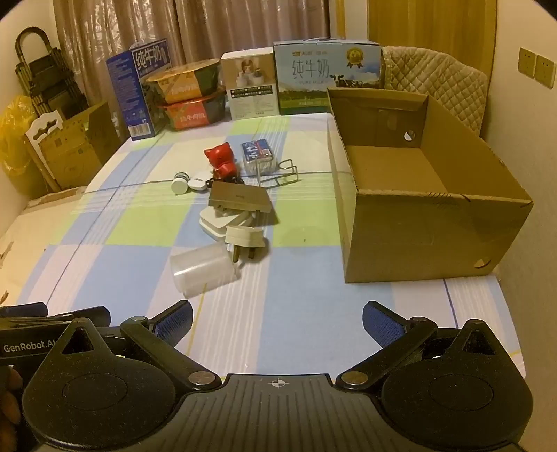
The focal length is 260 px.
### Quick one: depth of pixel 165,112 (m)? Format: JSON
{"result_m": 0.59}

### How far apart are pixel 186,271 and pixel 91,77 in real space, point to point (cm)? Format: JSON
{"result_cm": 199}

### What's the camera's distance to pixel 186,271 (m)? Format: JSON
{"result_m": 0.28}

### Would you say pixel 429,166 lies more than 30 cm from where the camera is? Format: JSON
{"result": true}

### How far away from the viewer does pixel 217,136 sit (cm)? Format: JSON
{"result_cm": 58}

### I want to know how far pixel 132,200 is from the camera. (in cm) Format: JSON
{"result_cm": 45}

